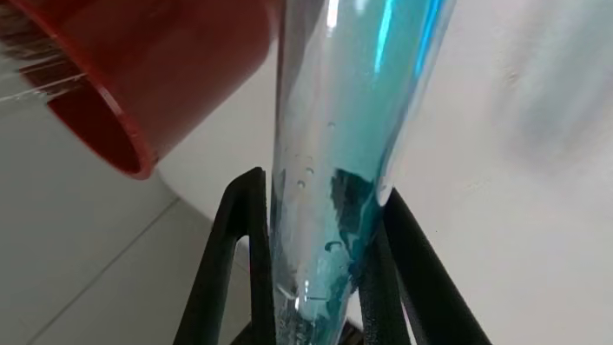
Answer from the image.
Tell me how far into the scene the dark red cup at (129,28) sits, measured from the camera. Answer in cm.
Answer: 16 cm
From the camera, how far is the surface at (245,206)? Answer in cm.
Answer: 12 cm
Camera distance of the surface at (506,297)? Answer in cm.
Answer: 28 cm
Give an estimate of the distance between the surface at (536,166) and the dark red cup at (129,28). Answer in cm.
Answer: 14 cm
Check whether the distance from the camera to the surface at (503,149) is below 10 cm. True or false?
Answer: false
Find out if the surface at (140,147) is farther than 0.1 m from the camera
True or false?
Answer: true
